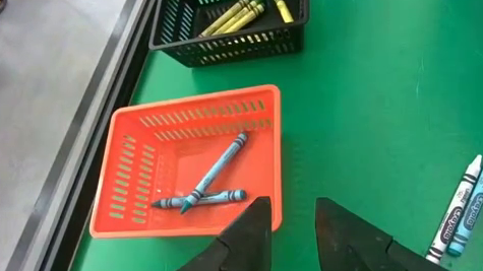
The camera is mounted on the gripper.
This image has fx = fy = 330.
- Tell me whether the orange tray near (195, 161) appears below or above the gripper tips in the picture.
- above
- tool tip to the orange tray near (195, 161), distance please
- around 21.7 cm
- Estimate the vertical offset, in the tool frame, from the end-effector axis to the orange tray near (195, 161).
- 5.8 cm down
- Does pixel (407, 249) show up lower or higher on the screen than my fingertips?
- lower
